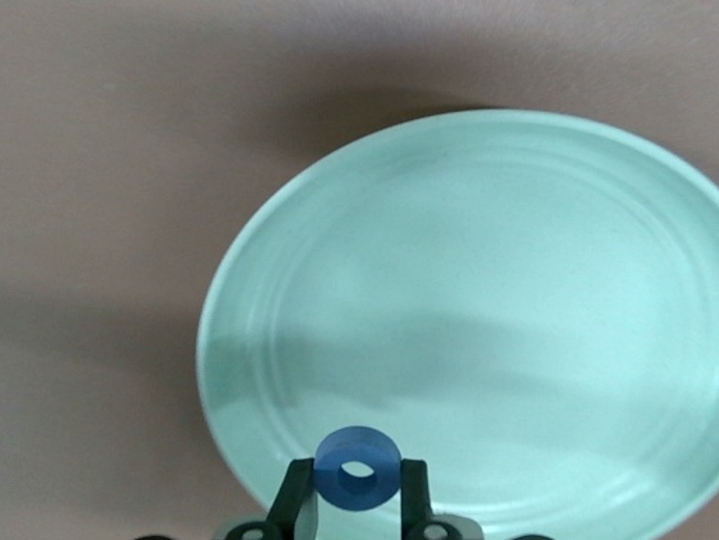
Find the depth of pixel (512, 56). Answer in centimeters.
approximately 16.2 centimetres
Find the depth of pixel (704, 45). Answer in centimeters.
approximately 15.6 centimetres
Find the depth of pixel (458, 428). Answer in centimeters.
approximately 21.9 centimetres
Find the depth of pixel (563, 122). Answer in centimeters.
approximately 14.6 centimetres
Find the depth of pixel (718, 34). Answer in centimeters.
approximately 15.4 centimetres
Find the depth of pixel (473, 263). Answer in centimeters.
approximately 18.8 centimetres
Let me know the depth of pixel (30, 214). Answer in centimeters.
approximately 19.9 centimetres
